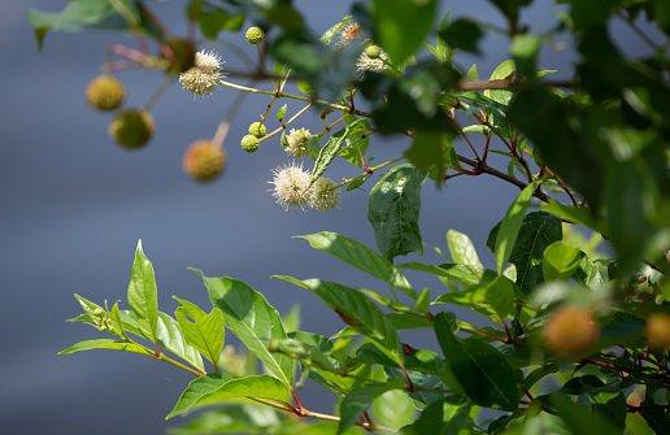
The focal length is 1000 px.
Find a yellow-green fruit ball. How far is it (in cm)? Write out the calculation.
Location: (570, 331)
Edges: (544, 344), (594, 318)
Apparent span = sqrt((594 - 544)^2 + (344 - 318)^2) = 56 px
Physical span: about 2.3 cm
Distance = focal length * physical span / apparent span = 1000 * 2.3 / 56 = 41.1 cm
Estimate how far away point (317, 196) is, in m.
0.705
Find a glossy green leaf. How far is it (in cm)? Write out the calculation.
Location: (356, 313)
Edges: (274, 277), (401, 348)
Apparent span = sqrt((401 - 274)^2 + (348 - 277)^2) = 145 px
Physical span: about 7.5 cm
Distance = focal length * physical span / apparent span = 1000 * 7.5 / 145 = 51.7 cm
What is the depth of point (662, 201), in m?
0.367
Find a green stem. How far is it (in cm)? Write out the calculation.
Location: (295, 98)
Edges: (218, 82), (369, 116)
Apparent span = sqrt((369 - 218)^2 + (116 - 82)^2) = 155 px
Physical span: about 10.1 cm
Distance = focal length * physical span / apparent span = 1000 * 10.1 / 155 = 65.2 cm
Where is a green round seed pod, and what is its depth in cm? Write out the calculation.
Location: (133, 127)
Edges: (109, 134), (152, 122)
Apparent span = sqrt((152 - 109)^2 + (134 - 122)^2) = 45 px
Physical span: about 1.9 cm
Distance = focal length * physical span / apparent span = 1000 * 1.9 / 45 = 42.2 cm
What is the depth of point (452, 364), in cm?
51.1
